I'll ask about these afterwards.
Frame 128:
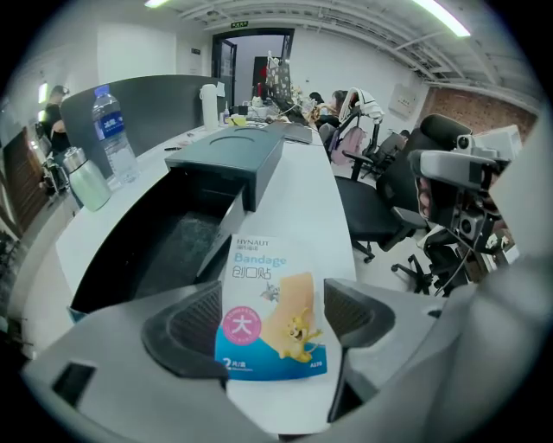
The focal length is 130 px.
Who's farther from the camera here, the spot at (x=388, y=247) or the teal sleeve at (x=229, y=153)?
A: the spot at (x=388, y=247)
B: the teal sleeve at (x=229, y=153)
A
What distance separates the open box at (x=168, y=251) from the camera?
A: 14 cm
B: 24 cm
A
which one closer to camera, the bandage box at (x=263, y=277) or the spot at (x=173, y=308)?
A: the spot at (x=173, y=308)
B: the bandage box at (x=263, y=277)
A
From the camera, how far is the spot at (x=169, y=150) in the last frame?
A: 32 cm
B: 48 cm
A
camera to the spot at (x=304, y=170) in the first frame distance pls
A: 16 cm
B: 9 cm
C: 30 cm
C
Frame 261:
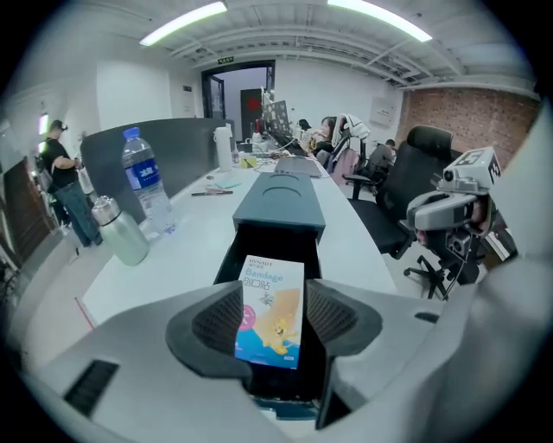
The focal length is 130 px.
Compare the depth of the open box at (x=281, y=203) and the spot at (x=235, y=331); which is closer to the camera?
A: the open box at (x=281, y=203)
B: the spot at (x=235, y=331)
B
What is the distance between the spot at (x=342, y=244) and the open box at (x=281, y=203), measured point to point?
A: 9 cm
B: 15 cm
B
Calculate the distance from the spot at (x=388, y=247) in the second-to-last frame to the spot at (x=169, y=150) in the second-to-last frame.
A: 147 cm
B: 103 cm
B
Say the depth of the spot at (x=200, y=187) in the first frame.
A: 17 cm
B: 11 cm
A
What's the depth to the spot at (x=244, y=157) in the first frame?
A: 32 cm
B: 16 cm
B
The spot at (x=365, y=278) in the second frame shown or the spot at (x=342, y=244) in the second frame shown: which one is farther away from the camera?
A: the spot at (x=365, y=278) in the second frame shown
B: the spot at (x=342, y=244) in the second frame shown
B
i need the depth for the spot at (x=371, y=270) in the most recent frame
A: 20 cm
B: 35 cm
A
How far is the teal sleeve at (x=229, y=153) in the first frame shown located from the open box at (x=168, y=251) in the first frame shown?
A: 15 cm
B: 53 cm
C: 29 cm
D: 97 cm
A
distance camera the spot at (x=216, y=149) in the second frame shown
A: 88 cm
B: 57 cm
B
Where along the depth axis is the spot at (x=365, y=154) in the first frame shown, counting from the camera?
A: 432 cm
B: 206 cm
B
